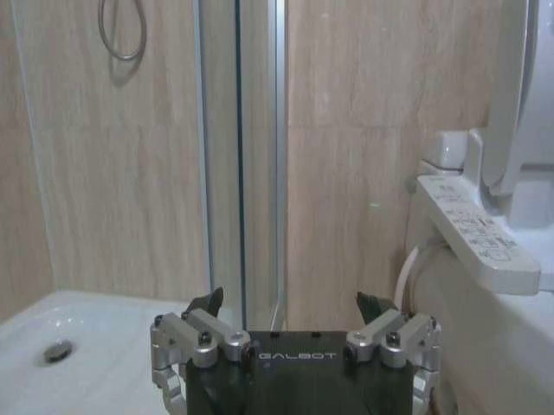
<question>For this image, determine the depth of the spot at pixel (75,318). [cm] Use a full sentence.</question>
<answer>Looking through the camera, the spot at pixel (75,318) is about 76.5 cm away.</answer>
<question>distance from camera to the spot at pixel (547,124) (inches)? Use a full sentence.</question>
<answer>The camera is separated from the spot at pixel (547,124) by 14.7 in.</answer>
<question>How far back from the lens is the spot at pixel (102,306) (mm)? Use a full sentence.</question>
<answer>The z-distance from the camera to the spot at pixel (102,306) is 819 mm.</answer>
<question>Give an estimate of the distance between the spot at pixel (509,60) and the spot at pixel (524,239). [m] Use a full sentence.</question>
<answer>Taking depth into account, the spot at pixel (509,60) and the spot at pixel (524,239) are 0.202 m apart.</answer>
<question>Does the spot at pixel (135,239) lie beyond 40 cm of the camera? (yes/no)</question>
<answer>yes</answer>
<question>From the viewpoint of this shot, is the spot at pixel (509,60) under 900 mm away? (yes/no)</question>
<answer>yes</answer>
